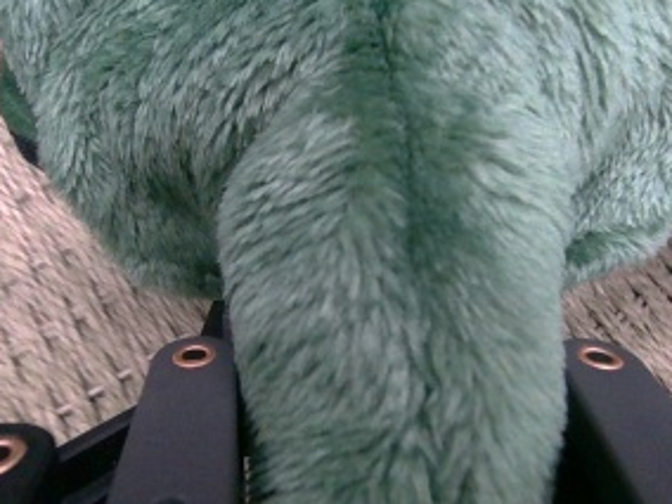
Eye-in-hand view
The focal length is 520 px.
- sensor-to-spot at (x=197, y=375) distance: 7.4 cm
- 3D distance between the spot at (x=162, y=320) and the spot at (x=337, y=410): 12.2 cm
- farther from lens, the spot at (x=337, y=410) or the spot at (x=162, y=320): the spot at (x=162, y=320)
